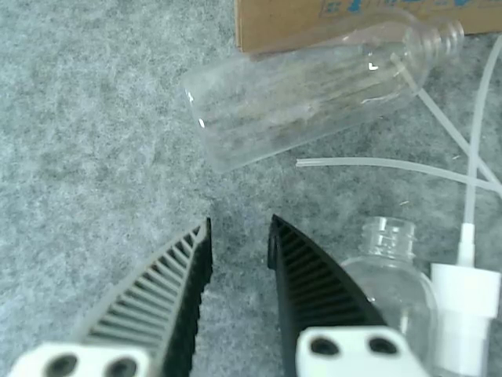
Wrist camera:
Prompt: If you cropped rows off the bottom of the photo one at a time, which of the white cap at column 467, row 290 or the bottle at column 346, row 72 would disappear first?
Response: The white cap

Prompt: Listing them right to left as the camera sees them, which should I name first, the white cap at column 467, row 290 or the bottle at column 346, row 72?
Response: The white cap

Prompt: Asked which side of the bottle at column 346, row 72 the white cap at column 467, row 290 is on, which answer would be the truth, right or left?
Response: Right

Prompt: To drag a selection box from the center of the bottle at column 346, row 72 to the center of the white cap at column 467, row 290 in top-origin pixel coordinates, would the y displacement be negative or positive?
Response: Positive

